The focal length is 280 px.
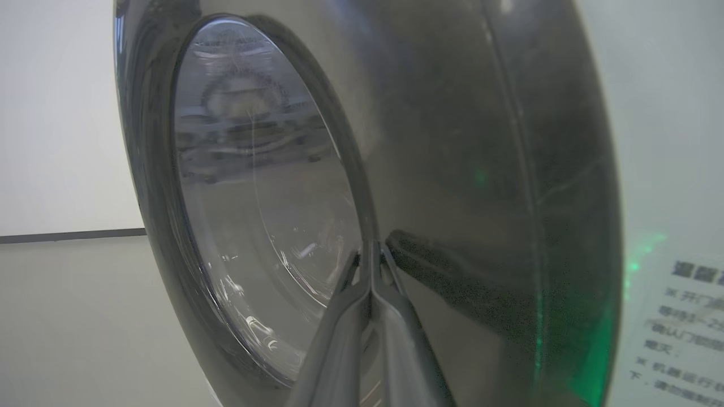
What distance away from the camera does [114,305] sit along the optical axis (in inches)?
30.84

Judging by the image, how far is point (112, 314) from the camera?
2.541 ft

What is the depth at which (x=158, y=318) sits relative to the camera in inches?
30.34

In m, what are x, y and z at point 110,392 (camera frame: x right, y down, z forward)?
(-0.528, 0.393, 0.550)

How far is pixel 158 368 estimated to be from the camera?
61.5 cm

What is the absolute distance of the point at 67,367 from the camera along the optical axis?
0.601m

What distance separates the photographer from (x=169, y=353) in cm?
65.9

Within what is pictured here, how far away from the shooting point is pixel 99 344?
0.674m

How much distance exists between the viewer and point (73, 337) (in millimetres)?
684

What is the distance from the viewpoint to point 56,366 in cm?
60.0
